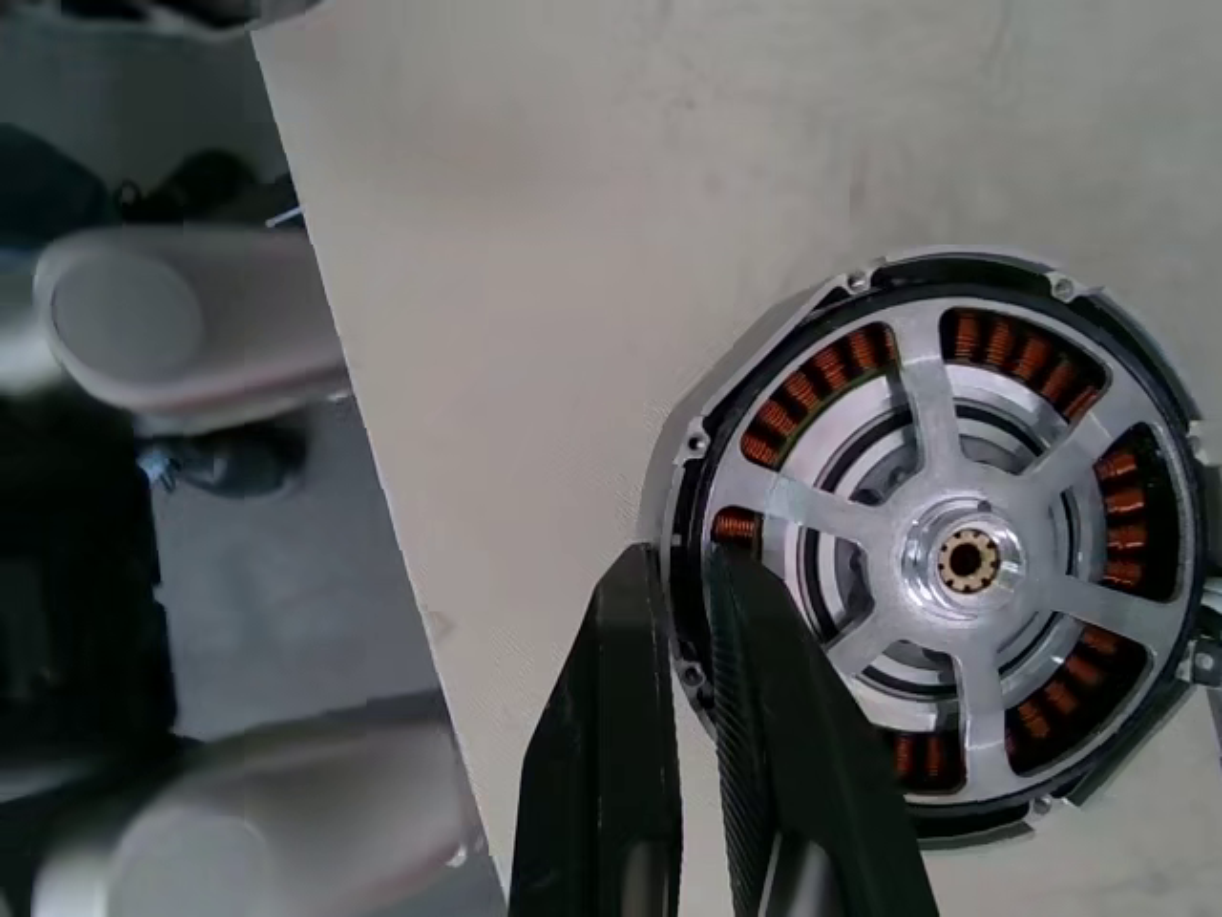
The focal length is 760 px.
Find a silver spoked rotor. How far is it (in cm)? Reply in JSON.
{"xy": [965, 574], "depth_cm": 9.2}
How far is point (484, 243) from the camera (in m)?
0.166
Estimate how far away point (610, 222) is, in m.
0.161
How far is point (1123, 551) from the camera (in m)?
0.095
